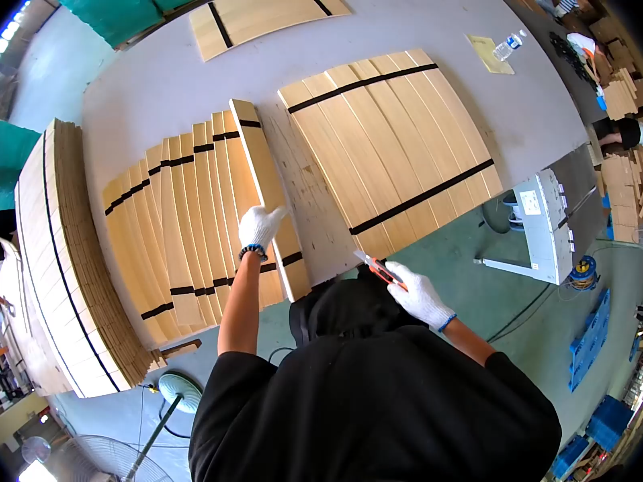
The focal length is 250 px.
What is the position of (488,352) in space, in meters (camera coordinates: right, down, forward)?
(0.302, 0.198, 0.336)

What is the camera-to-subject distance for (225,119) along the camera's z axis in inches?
22.93

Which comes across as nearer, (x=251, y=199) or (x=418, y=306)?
(x=418, y=306)

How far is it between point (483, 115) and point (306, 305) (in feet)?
2.789

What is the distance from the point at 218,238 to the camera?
591mm

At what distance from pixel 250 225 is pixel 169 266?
287mm

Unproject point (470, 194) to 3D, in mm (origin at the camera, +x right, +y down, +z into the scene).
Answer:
(441, -141, 625)

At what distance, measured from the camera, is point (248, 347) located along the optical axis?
0.373 metres

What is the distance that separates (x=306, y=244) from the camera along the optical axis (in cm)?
63.9

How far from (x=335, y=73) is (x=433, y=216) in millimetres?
499

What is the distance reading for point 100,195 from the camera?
23.11 inches

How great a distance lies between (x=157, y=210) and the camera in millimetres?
577

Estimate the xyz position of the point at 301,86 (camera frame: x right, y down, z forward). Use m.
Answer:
(-0.054, -0.439, 0.600)

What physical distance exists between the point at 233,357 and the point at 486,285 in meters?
1.753

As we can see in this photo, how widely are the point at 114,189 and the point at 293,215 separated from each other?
615 millimetres

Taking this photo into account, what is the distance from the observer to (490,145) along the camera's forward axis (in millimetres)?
650

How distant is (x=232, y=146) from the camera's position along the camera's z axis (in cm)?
58.5

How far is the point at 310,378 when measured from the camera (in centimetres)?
25.2

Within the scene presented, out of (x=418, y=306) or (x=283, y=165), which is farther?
(x=283, y=165)

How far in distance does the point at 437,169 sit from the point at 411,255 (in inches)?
34.82

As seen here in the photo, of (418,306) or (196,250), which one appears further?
(196,250)
